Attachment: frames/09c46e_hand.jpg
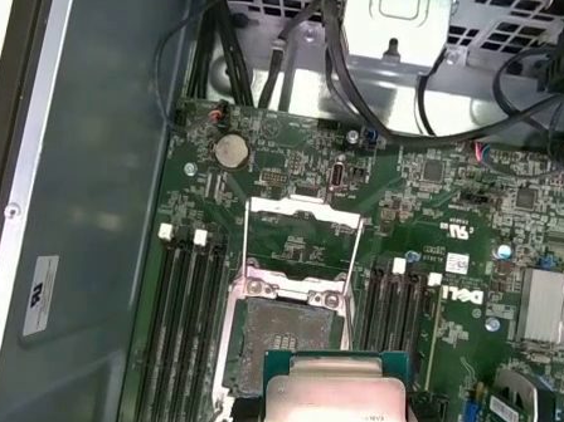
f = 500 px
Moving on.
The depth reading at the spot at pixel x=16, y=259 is 157 mm.
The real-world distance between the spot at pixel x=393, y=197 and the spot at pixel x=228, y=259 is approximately 106 mm.
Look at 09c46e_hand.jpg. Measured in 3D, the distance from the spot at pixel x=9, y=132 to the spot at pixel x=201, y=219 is 155 mm.
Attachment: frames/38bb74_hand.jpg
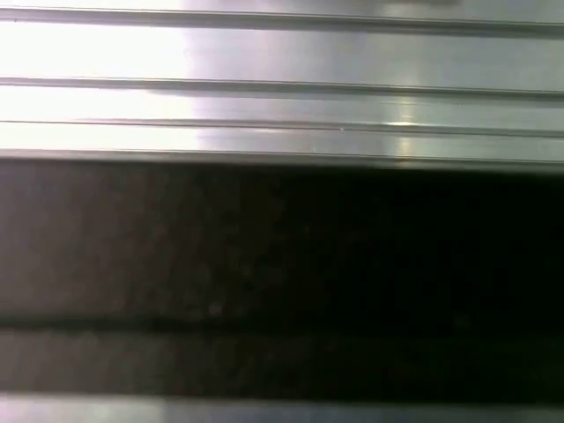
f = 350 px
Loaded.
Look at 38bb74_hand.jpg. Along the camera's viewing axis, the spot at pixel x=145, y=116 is 196 mm out.
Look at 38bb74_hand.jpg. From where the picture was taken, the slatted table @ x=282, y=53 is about 196 mm away.
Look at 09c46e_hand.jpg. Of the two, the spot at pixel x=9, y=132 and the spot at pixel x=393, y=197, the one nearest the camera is the spot at pixel x=9, y=132.
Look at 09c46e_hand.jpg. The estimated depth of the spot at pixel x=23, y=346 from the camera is 188 mm.
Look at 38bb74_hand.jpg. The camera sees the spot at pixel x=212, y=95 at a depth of 196 mm.
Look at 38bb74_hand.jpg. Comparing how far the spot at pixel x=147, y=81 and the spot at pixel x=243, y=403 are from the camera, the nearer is the spot at pixel x=243, y=403.
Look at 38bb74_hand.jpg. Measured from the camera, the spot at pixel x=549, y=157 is 196 mm away.
